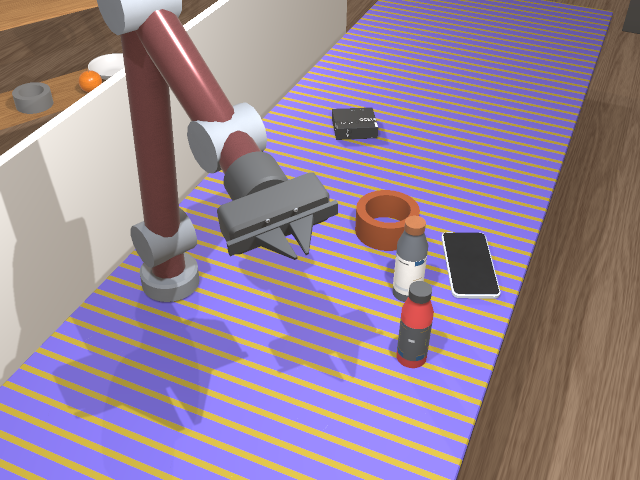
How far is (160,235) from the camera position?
1.072 meters

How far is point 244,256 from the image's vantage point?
122.2 cm

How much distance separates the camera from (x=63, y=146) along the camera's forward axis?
1.266 metres

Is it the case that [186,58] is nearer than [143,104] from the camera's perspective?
Yes

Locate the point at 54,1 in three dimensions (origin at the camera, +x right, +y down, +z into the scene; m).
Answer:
(-0.792, -0.712, 2.227)

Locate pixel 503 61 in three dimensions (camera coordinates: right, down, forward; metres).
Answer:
(0.437, -0.425, 1.778)

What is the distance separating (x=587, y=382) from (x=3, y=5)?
6.395ft

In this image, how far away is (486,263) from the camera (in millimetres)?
1205

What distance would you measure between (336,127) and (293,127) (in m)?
0.100

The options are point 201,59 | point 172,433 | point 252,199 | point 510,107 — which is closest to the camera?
point 252,199

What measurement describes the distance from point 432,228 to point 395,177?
16.0 centimetres

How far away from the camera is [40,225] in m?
1.266

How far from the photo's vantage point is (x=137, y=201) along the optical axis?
5.004 ft

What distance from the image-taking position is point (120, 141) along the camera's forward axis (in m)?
1.414

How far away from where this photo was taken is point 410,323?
0.991 metres

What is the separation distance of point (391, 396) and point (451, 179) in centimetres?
53.1

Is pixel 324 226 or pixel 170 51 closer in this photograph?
pixel 170 51
